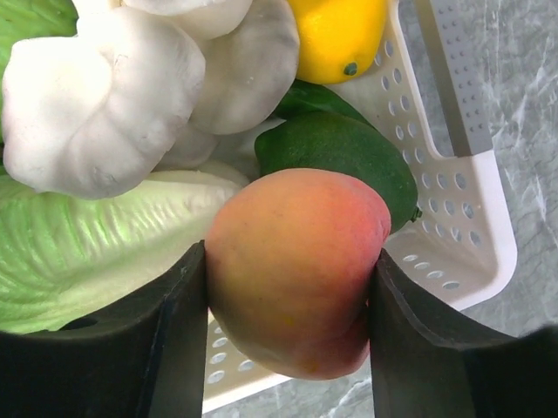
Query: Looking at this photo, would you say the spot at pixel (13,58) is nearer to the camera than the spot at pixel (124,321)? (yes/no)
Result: No
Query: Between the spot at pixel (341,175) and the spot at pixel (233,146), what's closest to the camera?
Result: The spot at pixel (341,175)
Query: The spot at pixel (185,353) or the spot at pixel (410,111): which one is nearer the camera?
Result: The spot at pixel (185,353)
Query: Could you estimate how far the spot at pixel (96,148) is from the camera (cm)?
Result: 12.6 centimeters
